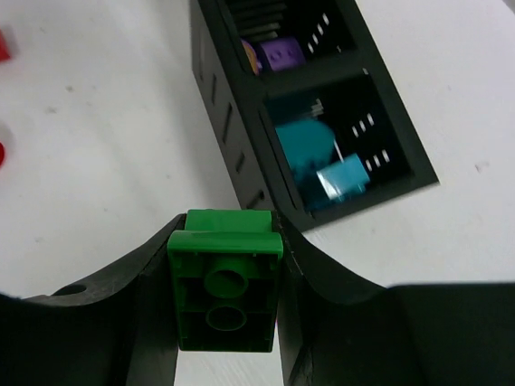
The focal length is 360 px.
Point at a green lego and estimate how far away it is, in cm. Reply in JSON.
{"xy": [226, 253], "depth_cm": 10.8}
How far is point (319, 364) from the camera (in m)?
0.06
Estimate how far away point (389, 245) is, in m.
0.35
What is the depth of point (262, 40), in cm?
33.4
